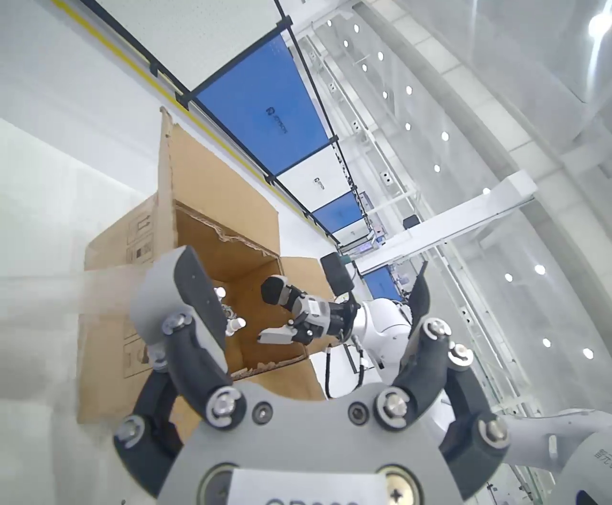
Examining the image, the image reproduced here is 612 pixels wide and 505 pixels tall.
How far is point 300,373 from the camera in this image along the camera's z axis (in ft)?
1.29

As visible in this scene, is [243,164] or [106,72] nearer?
[106,72]

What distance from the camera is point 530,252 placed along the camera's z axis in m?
4.72

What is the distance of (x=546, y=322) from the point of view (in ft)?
15.83

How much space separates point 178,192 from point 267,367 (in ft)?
0.91

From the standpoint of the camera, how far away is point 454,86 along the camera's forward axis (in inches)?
183.60

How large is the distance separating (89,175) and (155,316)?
0.46m

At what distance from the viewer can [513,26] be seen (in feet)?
11.28

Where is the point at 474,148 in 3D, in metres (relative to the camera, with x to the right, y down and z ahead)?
(3.631, -2.338, 4.920)

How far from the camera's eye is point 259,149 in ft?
8.76

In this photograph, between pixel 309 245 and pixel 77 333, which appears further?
pixel 309 245

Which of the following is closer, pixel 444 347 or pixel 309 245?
pixel 444 347

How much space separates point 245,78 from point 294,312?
2.37 m

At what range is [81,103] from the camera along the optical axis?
1.06m

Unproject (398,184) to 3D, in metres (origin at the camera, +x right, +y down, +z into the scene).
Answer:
(2.503, -1.945, 6.462)

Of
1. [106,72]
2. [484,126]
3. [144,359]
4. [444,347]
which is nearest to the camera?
[444,347]

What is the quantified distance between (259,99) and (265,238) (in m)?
2.26

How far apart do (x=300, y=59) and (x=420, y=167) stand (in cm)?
518.0

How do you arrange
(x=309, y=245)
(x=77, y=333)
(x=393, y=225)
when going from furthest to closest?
(x=393, y=225) > (x=309, y=245) > (x=77, y=333)

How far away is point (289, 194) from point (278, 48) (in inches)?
74.38

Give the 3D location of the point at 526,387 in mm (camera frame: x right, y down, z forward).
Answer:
(5045, 3166, 4907)

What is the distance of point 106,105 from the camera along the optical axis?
47.36 inches

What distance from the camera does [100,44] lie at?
4.255ft
